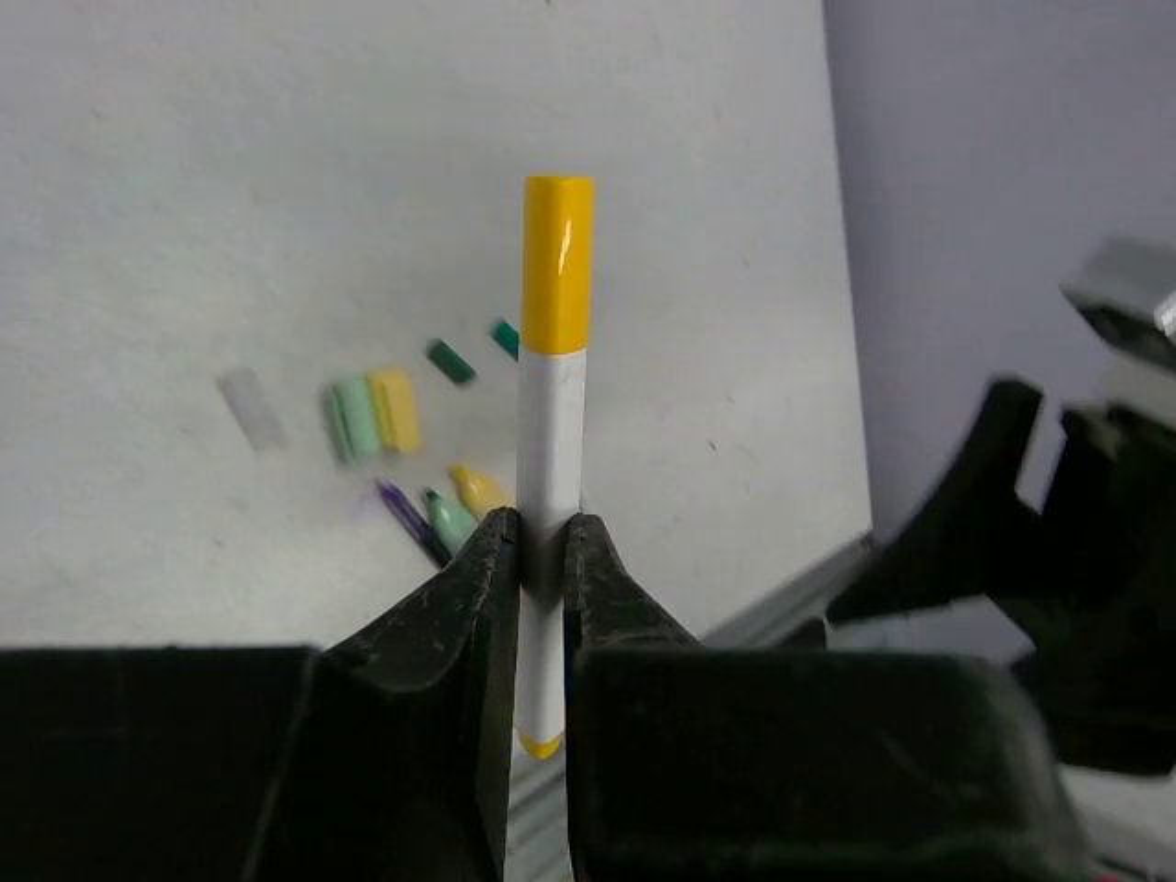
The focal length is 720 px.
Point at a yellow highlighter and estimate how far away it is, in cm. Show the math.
Location: (390, 386)
Edge pixels: (386, 369), (405, 453)
Span in the image = √((405 − 386)² + (453 − 369)²) = 86 px
Physical span ≈ 4.6 cm
Distance = focal length × physical span ÷ span in the image = 720 × 4.6 ÷ 86 = 38.5 cm
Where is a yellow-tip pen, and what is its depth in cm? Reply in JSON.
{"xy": [557, 215], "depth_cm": 12.2}
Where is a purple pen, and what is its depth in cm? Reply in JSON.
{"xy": [394, 497], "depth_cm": 40.0}
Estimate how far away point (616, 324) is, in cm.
52.2
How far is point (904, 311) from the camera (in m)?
0.770
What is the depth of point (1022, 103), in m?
0.656
